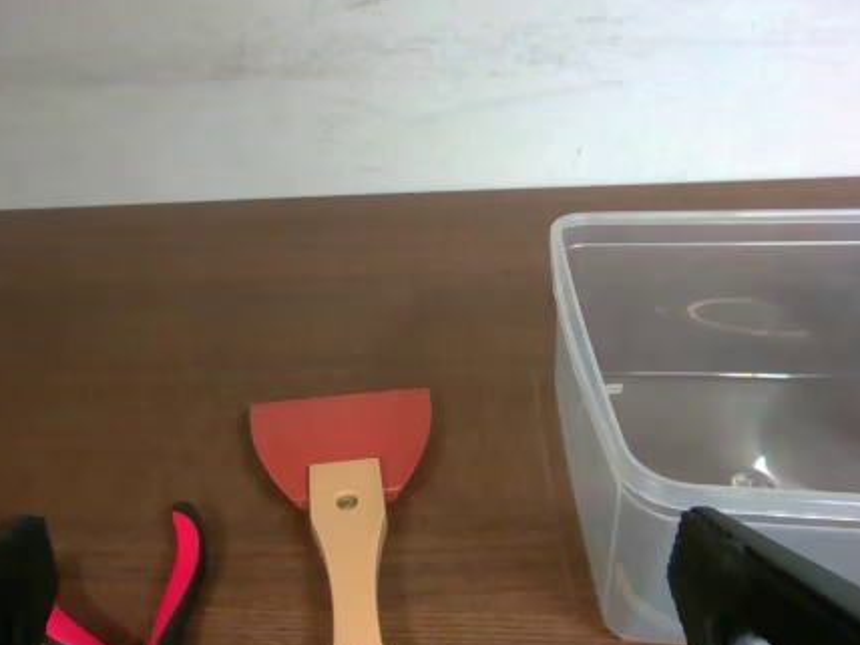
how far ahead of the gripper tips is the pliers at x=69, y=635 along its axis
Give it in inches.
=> The pliers at x=69, y=635: 4.0 in.
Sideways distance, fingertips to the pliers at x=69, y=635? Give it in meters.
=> For the pliers at x=69, y=635: 0.116 m left.
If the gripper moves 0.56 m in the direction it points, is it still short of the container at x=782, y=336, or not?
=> no
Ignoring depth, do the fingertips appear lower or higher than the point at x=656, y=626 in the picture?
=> In the picture, the fingertips appear higher than the point at x=656, y=626.
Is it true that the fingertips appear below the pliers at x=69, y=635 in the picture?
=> No.
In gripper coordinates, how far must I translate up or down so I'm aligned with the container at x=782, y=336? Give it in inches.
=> You'd move 3.5 in down.
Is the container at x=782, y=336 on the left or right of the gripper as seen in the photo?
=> Right, that's it.
